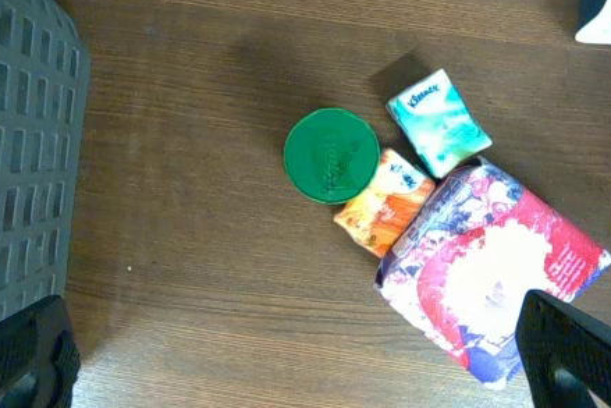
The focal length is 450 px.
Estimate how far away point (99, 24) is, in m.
0.40
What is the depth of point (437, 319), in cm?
33.0
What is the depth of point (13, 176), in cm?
29.5
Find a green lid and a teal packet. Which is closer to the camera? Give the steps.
Green lid: at (331, 148), depth ≈ 31.0 cm
Teal packet: at (430, 114), depth ≈ 36.0 cm
Comparison: 31.0 < 36.0
Closer to the camera: green lid
